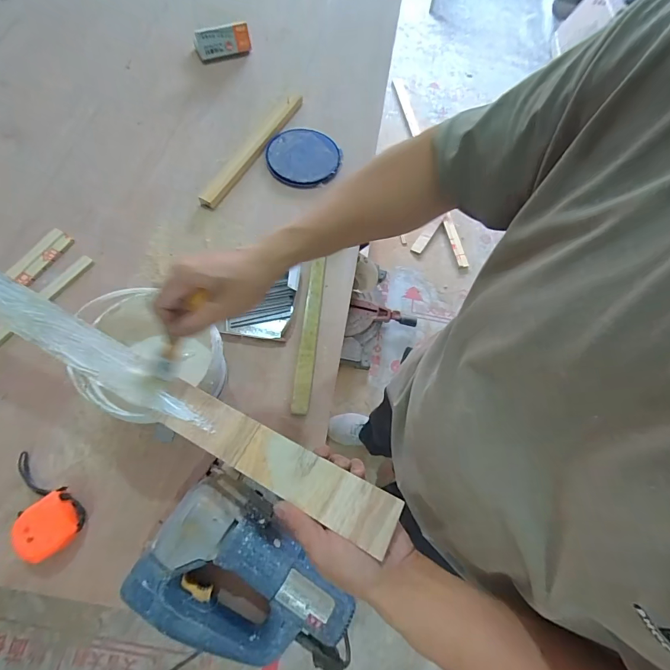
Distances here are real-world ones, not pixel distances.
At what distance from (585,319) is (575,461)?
8.5 centimetres

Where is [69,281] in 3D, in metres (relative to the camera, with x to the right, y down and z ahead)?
(-0.444, -0.092, 0.610)

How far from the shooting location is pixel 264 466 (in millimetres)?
386

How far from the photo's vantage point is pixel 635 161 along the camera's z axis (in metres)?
0.19

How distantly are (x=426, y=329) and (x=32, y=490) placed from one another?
123.5cm

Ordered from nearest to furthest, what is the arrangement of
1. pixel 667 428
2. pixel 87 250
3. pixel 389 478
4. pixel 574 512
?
1. pixel 667 428
2. pixel 574 512
3. pixel 87 250
4. pixel 389 478

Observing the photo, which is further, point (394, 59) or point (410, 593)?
point (394, 59)

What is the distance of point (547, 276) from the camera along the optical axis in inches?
9.25

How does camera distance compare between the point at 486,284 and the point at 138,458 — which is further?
the point at 138,458

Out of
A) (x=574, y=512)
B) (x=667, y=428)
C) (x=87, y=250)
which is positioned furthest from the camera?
(x=87, y=250)

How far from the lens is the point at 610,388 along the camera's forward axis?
7.80 inches

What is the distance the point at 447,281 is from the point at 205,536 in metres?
1.34

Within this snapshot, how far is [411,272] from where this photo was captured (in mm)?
1547

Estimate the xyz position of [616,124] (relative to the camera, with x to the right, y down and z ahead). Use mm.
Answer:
(159, -120, 200)

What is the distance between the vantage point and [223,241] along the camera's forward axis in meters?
0.67

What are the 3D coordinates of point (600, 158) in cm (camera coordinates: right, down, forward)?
(15.5, -10.4, 20.8)

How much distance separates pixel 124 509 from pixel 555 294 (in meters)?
0.57

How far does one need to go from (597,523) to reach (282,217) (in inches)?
25.41

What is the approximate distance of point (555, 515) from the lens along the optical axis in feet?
0.80

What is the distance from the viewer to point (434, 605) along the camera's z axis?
1.042 feet

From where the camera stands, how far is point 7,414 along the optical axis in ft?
1.80

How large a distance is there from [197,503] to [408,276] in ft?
4.14

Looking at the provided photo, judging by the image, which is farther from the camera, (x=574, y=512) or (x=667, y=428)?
(x=574, y=512)
